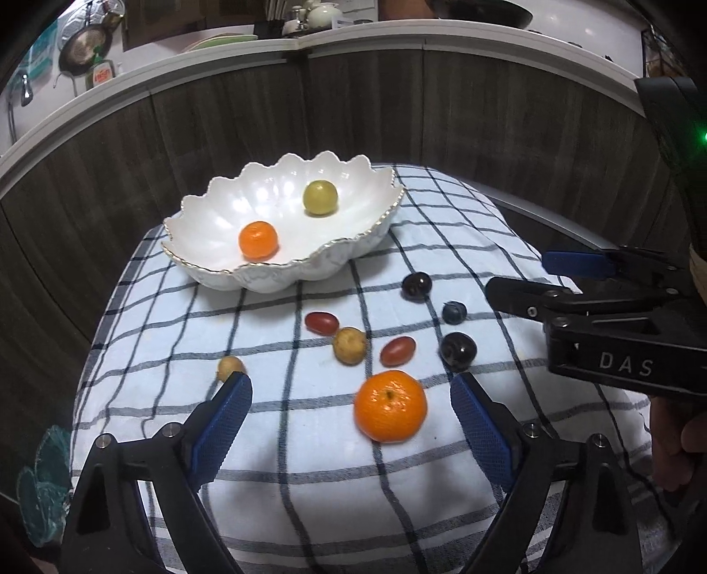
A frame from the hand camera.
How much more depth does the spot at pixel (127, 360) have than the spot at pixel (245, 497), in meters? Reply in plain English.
The spot at pixel (127, 360) is farther by 0.076m.
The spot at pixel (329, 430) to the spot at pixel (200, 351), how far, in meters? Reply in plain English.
Somewhere around 0.136m.
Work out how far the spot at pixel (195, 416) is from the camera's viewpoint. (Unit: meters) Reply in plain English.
About 0.074m.
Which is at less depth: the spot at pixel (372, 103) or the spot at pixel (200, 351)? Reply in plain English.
The nearer one is the spot at pixel (200, 351).
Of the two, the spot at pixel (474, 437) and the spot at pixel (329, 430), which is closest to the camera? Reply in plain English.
The spot at pixel (474, 437) is nearer.
